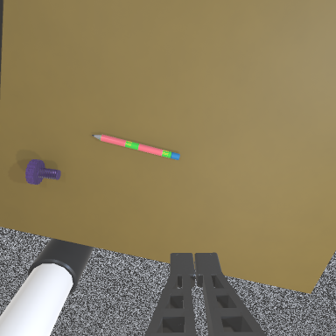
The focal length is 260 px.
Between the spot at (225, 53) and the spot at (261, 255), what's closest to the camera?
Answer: the spot at (225, 53)
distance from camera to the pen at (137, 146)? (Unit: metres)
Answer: 0.394 metres
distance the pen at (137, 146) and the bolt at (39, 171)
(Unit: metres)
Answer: 0.152 metres
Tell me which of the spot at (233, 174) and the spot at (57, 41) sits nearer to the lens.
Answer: the spot at (57, 41)
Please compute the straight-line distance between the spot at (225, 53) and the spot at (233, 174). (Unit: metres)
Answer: 0.181 metres
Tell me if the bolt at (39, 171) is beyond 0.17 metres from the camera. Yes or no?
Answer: yes
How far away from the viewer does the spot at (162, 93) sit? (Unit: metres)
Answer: 0.376 metres
